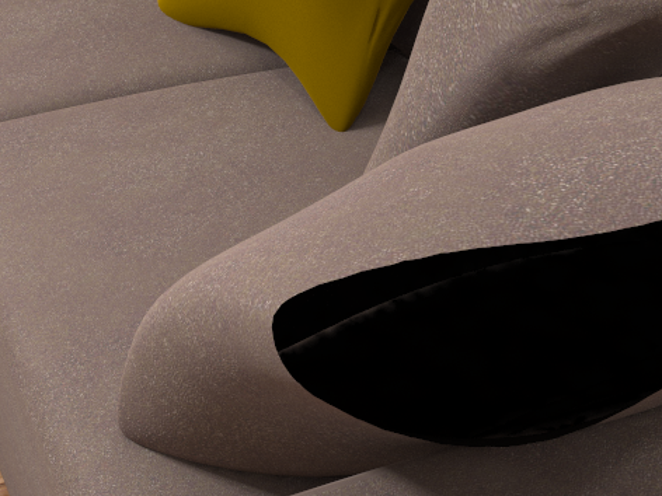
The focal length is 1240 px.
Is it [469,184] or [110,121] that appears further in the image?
[110,121]

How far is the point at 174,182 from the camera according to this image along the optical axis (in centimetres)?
165

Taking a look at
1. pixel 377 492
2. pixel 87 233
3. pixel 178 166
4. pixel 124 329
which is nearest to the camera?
pixel 377 492

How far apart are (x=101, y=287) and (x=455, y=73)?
1.57ft

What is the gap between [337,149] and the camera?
1.73m

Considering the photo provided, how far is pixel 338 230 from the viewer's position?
96cm

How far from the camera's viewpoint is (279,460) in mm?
1160

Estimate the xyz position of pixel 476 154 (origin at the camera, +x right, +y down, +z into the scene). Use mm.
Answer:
(115, -74, 1020)

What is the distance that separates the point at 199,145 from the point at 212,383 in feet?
2.43

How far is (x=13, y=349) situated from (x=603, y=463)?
723 mm

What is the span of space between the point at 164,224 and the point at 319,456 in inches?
21.2

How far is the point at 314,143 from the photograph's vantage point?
174 centimetres

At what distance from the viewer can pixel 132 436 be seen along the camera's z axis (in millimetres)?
1253

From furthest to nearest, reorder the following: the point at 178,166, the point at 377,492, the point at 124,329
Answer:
1. the point at 178,166
2. the point at 124,329
3. the point at 377,492

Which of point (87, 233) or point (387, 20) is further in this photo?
point (387, 20)

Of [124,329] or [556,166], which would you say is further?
[124,329]

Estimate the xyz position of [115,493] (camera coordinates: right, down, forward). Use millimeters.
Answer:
(-214, 245, 1214)

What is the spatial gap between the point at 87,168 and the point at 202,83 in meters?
0.31

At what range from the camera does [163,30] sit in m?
2.04

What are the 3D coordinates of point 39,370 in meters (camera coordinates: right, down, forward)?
(-0.33, 0.14, 1.36)

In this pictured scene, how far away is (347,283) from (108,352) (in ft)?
0.91

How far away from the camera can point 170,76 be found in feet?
6.38

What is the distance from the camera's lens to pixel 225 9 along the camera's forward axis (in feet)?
6.45
